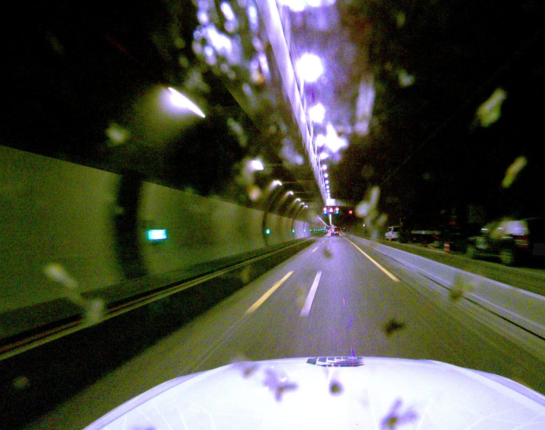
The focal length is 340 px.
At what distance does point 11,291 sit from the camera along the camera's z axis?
7.20 m

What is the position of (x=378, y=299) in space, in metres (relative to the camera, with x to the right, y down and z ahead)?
(2.31, 1.80, 7.08)

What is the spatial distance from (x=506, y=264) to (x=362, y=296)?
28.1 ft

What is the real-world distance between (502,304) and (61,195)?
9394 mm

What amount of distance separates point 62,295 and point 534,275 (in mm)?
12602

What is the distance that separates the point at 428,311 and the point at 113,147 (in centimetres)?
862

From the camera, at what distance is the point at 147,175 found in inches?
458

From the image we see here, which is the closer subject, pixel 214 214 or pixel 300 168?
pixel 214 214

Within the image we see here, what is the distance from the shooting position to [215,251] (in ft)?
58.2

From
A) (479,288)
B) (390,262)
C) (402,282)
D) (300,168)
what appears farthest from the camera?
(300,168)

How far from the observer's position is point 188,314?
21.6 ft

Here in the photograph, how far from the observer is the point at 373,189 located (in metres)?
49.2

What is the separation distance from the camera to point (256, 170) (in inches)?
835

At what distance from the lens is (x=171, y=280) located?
35.4ft

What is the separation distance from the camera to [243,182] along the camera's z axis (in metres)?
20.9

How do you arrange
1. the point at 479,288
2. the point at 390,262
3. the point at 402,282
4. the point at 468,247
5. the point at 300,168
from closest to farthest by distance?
the point at 479,288, the point at 402,282, the point at 390,262, the point at 468,247, the point at 300,168

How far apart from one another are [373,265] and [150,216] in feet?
28.1

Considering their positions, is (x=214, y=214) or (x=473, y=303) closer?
(x=473, y=303)

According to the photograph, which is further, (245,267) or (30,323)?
(245,267)

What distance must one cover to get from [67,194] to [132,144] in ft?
7.47

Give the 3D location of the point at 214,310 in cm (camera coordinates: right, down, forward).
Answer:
(-106, 182, 683)

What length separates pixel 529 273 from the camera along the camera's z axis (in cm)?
999

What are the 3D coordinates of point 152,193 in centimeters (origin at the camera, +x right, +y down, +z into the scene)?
(-385, -68, 1229)
